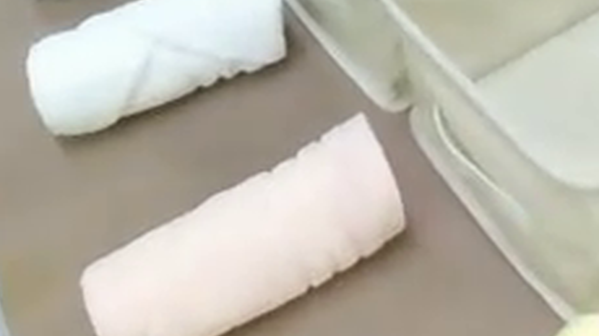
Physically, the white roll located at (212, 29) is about 21.1 cm in length.
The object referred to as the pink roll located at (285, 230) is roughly 21.0 cm long.
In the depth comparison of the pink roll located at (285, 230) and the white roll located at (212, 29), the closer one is the pink roll.
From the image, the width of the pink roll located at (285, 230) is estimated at 8.0 cm.
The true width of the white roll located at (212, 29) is 8.3 cm.
